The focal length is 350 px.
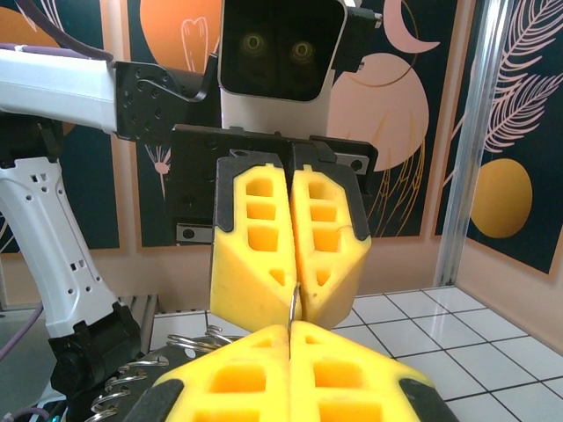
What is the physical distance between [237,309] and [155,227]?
0.642 m

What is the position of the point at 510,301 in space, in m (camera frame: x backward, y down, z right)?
(-0.752, 0.191, 0.501)

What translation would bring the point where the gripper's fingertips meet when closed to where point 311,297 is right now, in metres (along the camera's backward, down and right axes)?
(-0.008, -0.010, 0.007)

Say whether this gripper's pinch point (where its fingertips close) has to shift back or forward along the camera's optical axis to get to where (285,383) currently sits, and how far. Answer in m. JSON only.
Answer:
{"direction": "back", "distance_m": 0.031}

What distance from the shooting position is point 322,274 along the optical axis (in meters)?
0.109

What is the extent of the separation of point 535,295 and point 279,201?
79.1cm

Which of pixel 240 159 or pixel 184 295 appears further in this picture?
pixel 184 295

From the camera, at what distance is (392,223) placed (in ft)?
2.782

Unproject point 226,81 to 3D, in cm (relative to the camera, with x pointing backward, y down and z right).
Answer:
(-15.1, -5.8, -2.4)

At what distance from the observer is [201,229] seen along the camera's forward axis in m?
0.174

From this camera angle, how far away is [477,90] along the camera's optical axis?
0.782 meters

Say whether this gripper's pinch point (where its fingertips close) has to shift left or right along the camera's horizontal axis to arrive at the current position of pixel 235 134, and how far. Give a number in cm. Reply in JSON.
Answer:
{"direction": "left", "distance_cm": 2.2}

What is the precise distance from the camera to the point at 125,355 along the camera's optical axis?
0.409m

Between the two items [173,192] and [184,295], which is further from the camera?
[184,295]

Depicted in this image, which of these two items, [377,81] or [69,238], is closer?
[69,238]

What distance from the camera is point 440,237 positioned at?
2.940 ft

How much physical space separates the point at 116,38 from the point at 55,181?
0.351 metres

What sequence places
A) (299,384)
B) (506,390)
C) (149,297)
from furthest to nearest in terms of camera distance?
(149,297)
(506,390)
(299,384)

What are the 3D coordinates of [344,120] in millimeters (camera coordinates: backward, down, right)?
(-749, -202, 136)

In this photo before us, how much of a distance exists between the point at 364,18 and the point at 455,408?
0.545 meters

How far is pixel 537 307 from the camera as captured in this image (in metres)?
0.695

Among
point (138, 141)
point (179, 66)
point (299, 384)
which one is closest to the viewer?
point (299, 384)

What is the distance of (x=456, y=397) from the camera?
1.659 feet

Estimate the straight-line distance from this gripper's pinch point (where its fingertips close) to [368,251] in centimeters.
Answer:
4.4

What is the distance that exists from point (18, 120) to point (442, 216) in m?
0.866

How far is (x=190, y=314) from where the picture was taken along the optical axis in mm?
685

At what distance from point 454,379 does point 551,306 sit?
0.958 feet
